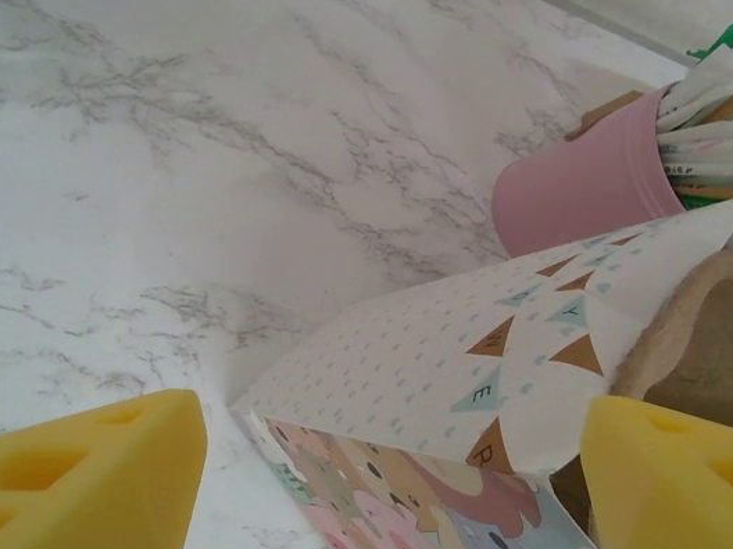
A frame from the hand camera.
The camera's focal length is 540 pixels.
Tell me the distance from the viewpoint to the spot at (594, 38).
It's roughly 55.4 centimetres from the lens.
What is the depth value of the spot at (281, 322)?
I'd say 35.9 centimetres.
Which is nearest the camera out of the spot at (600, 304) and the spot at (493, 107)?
It's the spot at (600, 304).
